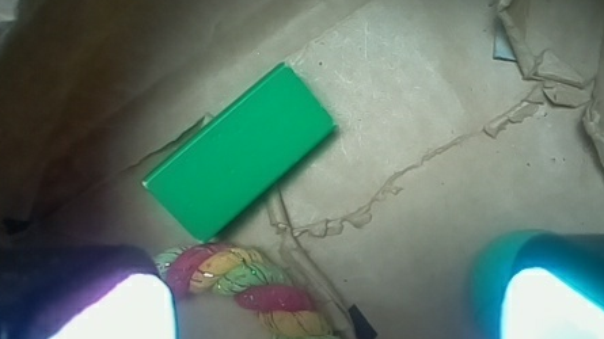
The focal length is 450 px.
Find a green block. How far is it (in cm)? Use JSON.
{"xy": [208, 181], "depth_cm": 15.2}
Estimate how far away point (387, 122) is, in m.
0.169
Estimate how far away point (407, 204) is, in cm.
16.4
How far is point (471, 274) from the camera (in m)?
0.157
